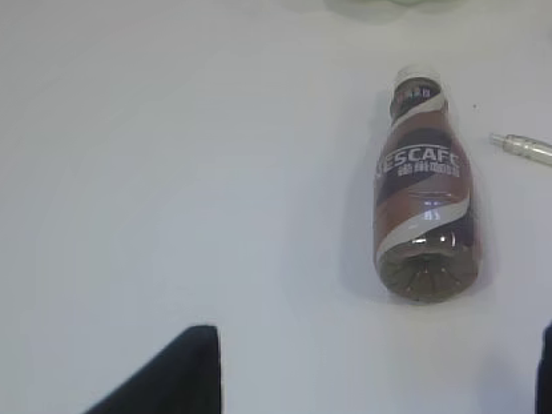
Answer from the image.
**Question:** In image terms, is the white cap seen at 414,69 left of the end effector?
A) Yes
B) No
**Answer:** B) No

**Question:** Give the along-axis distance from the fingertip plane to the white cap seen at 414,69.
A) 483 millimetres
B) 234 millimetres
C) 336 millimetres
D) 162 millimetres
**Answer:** C) 336 millimetres

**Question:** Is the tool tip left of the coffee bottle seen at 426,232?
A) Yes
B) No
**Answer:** A) Yes

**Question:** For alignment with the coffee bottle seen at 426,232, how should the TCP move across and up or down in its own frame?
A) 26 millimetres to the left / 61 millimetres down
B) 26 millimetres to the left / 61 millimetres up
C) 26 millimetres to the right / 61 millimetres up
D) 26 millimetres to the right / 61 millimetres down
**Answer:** D) 26 millimetres to the right / 61 millimetres down

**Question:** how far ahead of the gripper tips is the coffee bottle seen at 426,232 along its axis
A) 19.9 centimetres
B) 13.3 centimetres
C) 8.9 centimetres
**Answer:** A) 19.9 centimetres

